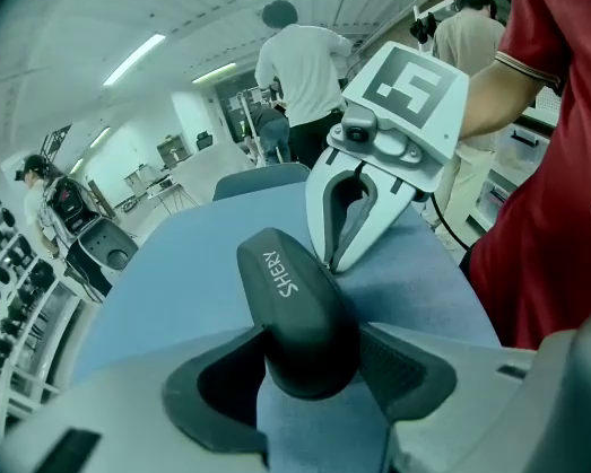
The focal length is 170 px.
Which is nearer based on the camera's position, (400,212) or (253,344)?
(253,344)

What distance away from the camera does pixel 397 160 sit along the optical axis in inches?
4.56

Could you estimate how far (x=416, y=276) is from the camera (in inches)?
6.01

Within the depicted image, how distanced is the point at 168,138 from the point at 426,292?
19.142 ft

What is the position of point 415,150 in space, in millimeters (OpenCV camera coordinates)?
(92, -69, 107)

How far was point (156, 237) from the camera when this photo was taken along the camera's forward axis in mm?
382

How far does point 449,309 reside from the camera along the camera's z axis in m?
0.118

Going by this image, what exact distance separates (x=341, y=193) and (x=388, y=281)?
0.337ft

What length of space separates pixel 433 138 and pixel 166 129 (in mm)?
5820

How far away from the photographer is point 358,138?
0.391 feet

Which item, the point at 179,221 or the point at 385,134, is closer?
the point at 385,134

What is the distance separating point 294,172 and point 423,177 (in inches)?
14.44

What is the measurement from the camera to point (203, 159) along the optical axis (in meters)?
0.714

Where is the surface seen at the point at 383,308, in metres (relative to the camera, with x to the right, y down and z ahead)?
(0.082, 0.068, 0.139)

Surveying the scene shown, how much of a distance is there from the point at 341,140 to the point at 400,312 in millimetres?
165

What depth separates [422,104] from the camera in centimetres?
8.4

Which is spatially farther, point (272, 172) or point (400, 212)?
point (272, 172)

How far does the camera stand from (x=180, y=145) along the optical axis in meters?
3.911

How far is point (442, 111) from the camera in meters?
0.078

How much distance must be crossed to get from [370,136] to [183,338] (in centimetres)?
28.9

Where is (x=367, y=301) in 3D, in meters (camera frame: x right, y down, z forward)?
(0.069, 0.063, 0.148)

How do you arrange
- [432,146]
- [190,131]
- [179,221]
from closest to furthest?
[432,146] → [179,221] → [190,131]

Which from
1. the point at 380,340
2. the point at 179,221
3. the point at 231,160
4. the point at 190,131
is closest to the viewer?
the point at 380,340
